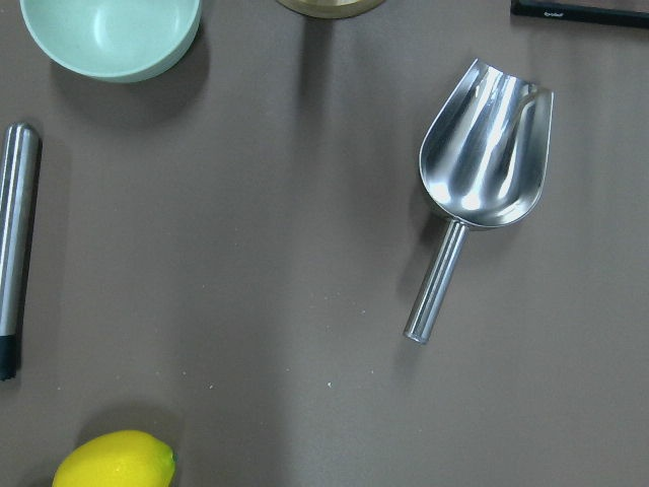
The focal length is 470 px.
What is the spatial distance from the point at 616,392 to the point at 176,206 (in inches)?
15.70

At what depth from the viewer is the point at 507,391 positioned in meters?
0.39

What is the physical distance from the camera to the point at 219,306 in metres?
0.39

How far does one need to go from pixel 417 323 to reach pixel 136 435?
230 mm

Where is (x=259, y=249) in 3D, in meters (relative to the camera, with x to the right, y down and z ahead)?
(-0.056, 0.006, 0.394)

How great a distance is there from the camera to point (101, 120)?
399mm

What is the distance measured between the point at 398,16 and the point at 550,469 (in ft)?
1.32

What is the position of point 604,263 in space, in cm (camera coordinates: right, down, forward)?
(23.5, 1.8, 39.5)

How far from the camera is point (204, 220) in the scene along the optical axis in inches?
15.55

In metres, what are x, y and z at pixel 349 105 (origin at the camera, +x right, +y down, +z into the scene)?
(0.020, -0.117, 0.401)

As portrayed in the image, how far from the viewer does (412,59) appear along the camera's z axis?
40.3 centimetres

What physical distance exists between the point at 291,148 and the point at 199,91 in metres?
0.09

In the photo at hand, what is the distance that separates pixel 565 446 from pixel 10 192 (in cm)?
49.9

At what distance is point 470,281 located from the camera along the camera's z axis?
394 mm

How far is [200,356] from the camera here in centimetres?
38.9

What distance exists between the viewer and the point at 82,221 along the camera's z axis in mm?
395

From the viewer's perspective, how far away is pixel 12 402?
0.39m

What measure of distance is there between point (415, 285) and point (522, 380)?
0.12 meters
